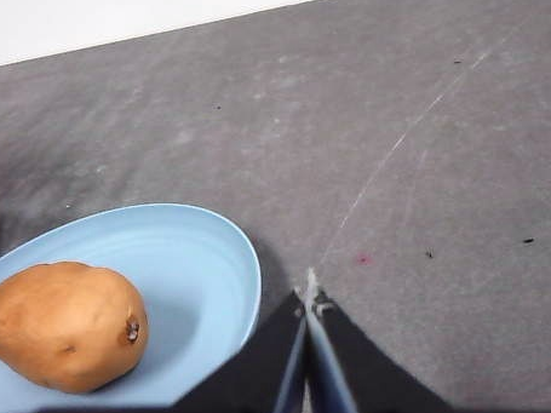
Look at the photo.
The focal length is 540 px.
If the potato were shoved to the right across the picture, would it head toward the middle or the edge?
the middle
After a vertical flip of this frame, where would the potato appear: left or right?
left
